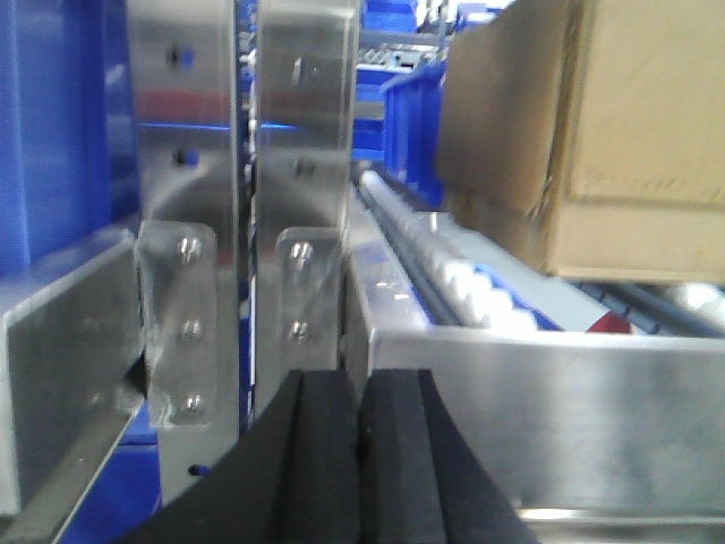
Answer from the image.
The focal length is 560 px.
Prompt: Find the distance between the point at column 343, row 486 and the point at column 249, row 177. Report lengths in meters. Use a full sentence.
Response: The straight-line distance between the point at column 343, row 486 and the point at column 249, row 177 is 0.238 m.

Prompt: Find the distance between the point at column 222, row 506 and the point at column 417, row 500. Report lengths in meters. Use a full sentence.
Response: The straight-line distance between the point at column 222, row 506 and the point at column 417, row 500 is 0.025 m.

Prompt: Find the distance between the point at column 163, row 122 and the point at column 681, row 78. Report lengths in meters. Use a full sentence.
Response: The straight-line distance between the point at column 163, row 122 and the point at column 681, row 78 is 0.300 m.

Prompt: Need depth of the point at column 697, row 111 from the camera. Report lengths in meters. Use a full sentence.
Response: The camera is separated from the point at column 697, row 111 by 0.346 m.

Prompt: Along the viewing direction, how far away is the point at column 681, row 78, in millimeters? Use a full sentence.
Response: The point at column 681, row 78 has a depth from the camera of 339 mm.

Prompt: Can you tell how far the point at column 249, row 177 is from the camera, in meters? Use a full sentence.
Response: The point at column 249, row 177 lies at roughly 0.300 m from the camera.

